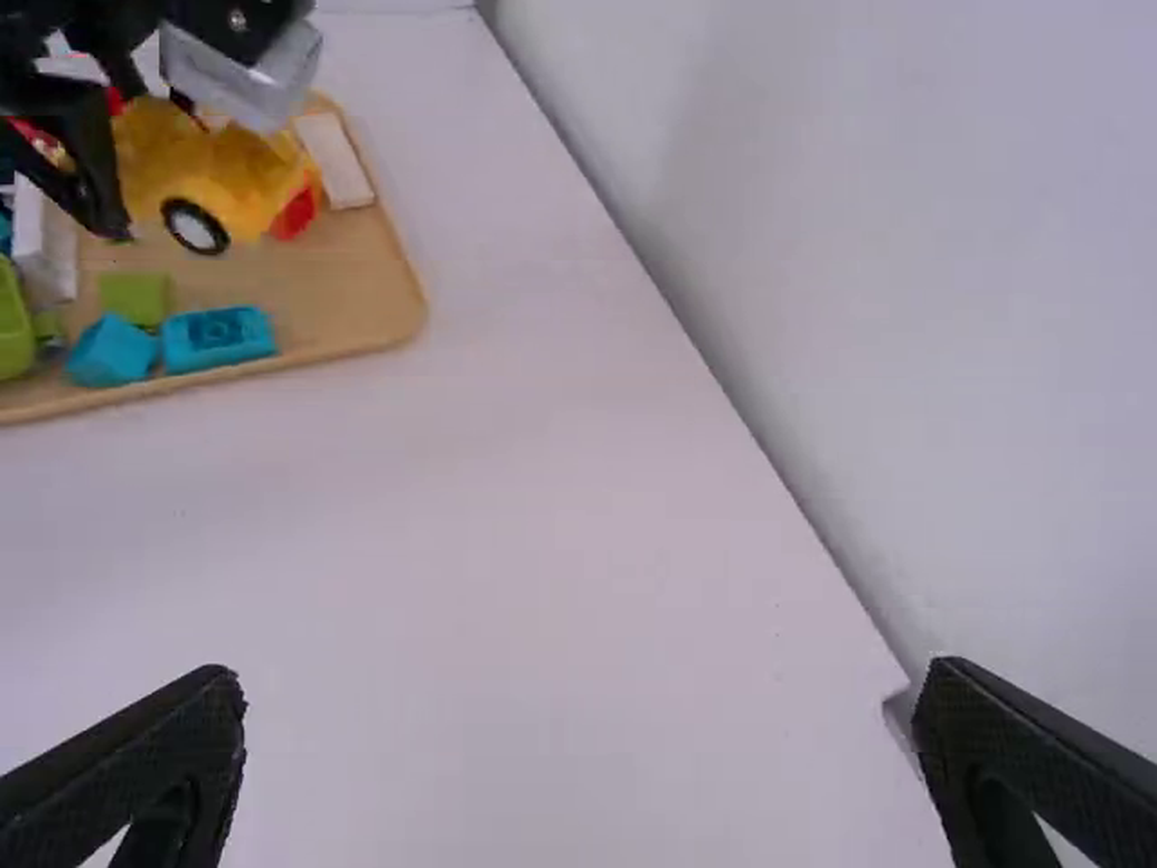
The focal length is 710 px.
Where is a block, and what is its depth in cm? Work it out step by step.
Location: (114, 353)
Edge pixels: (79, 337), (143, 378)
Size in pixels = √((143 - 79)² + (378 - 337)²) = 76 px
Actual size ≈ 4.1 cm
Distance from the camera = focal length × actual size / size in pixels = 710 × 4.1 / 76 = 38.3 cm
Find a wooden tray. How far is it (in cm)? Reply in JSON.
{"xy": [338, 290], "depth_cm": 47.7}
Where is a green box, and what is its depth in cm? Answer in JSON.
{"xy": [131, 293], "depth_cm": 41.1}
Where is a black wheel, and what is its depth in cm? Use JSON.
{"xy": [190, 225], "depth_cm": 31.0}
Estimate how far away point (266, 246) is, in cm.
48.3
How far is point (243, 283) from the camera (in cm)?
46.3
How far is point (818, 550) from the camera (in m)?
0.454
